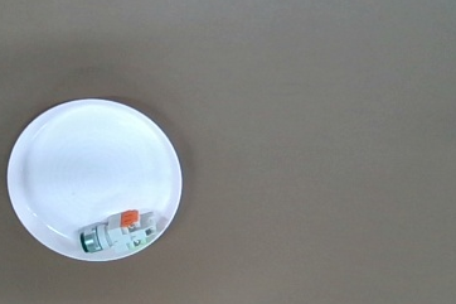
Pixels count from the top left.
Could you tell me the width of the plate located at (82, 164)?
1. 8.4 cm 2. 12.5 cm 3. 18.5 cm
3. 18.5 cm

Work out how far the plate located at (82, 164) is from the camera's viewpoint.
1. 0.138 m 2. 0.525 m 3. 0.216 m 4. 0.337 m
2. 0.525 m

